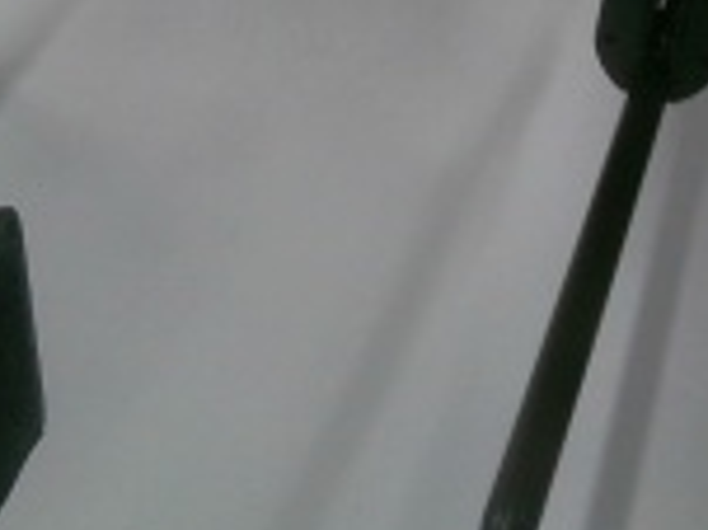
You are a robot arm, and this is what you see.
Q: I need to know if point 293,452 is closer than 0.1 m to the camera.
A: No
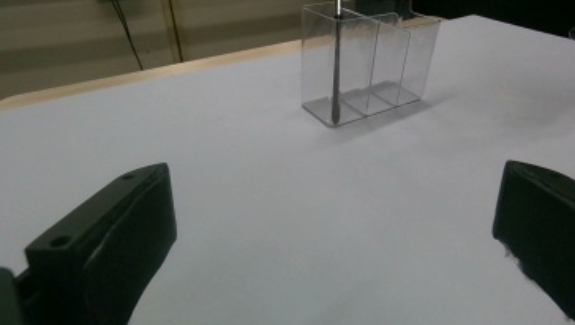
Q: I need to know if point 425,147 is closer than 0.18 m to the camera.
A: No
